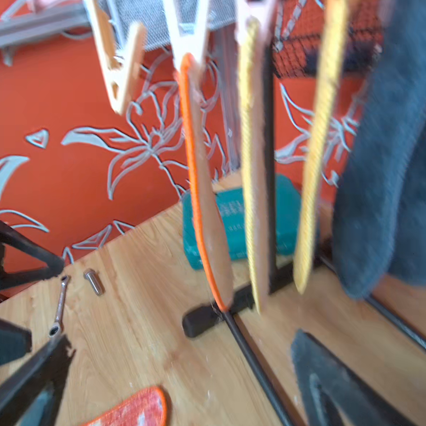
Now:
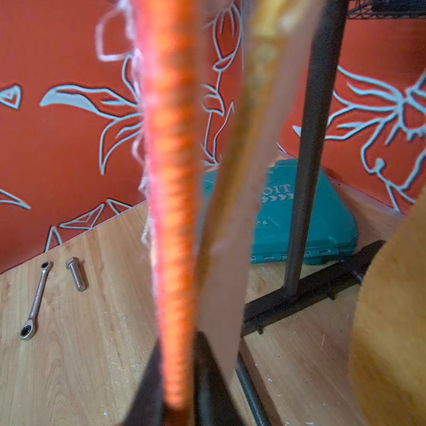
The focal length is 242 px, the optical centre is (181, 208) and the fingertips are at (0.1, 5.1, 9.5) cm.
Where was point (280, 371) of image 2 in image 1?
[267, 334]
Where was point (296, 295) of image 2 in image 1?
[275, 277]
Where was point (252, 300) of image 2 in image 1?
[240, 285]
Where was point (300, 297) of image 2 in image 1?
[278, 280]
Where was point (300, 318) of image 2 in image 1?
[281, 295]
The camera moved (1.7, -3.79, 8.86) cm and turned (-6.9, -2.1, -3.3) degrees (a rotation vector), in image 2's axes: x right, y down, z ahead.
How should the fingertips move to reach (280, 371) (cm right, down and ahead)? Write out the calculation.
Match in image 1: (267, 334)
Lens distortion: small
With the camera's turn undone = (267, 334) rotated by (6.9, 2.1, 3.3) degrees = (266, 305)
Parallax in y = 305 - 371 = -66 px
Pixels from centre = 305 - 208 = 97 px
Depth = (focal length * move down - pixels from centre * move ahead) / parallax = (242 * (-3.79) - 97 * 8.86) / (-66) = (-917.18 - 859.42) / (-66) = -1776.6 / (-66) = 26.9 cm
Right of the camera: about 11.2 cm
Down from the camera: about 16.9 cm
Offset = (right, down, depth) - fingertips = (11.2, 16.9, 26.9) - (0.1, 5.1, 9.5) = (11.1, 11.8, 17.4) cm
Between the fingers? no
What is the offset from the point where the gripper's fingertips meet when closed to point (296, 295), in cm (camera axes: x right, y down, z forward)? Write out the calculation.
Match in image 1: (275, 277)
Lens distortion: small
With the camera's turn undone = (275, 277) rotated by (6.9, 2.1, 3.3) degrees = (279, 253)
Parallax in y = 253 - 295 = -42 px
Pixels from centre = 253 - 208 = 45 px
Depth = (focal length * move down - pixels from centre * move ahead) / parallax = (242 * (-3.79) - 45 * 8.86) / (-42) = (-917.18 - 398.7) / (-42) = -1315.88 / (-42) = 31.3 cm
Right of the camera: about 15.0 cm
Down from the camera: about 10.5 cm
Offset = (right, down, depth) - fingertips = (15.0, 10.5, 31.3) - (0.1, 5.1, 9.5) = (14.9, 5.4, 21.8) cm
Between the fingers? no
